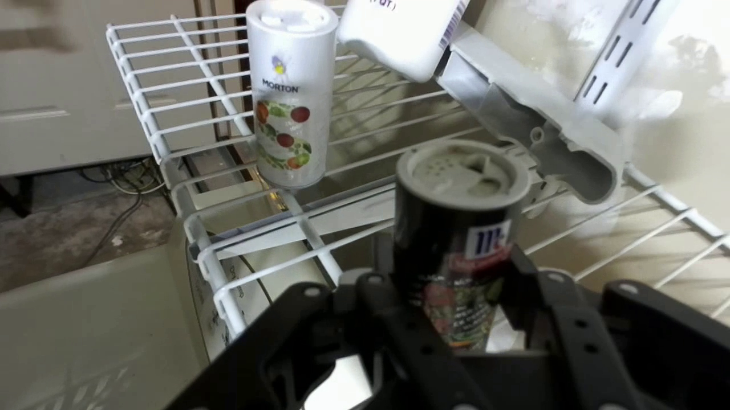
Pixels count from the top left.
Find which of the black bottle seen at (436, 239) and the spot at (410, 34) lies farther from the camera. the spot at (410, 34)
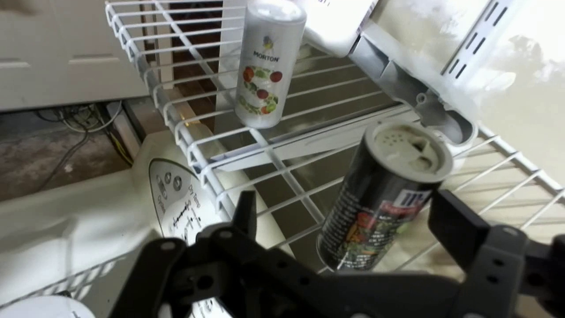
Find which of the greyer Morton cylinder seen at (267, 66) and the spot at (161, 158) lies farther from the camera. the spot at (161, 158)
